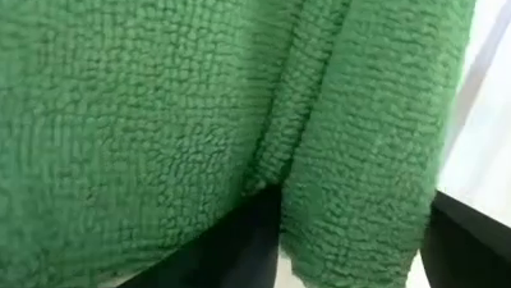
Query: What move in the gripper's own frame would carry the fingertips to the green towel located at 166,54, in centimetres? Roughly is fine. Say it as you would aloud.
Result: left by four centimetres; up by four centimetres; back by one centimetre
